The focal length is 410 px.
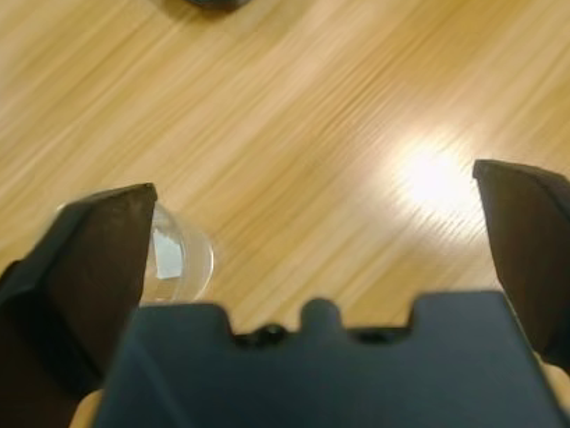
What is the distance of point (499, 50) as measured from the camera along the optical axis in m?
0.292

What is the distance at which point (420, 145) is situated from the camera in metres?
0.287

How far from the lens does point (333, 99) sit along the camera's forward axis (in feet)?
0.956

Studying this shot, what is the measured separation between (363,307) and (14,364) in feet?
0.751

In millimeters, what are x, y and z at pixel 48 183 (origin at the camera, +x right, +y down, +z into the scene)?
(-159, -21, 289)

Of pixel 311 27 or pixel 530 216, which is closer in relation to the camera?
pixel 530 216

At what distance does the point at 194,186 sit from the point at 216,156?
0.99 inches

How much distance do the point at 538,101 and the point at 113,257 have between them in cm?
30.6

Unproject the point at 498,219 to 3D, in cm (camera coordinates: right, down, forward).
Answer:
(5.6, 0.1, 10.6)

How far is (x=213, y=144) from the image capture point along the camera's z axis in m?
0.290

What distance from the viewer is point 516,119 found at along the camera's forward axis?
287 mm

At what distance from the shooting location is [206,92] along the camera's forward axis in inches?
11.55

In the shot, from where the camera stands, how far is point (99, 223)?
9.4cm

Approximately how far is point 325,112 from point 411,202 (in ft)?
0.288

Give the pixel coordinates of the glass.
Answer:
(180,255)

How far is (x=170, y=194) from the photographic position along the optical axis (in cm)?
28.7

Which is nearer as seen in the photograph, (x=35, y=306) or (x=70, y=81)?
(x=35, y=306)

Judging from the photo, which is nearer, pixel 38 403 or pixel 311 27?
pixel 38 403
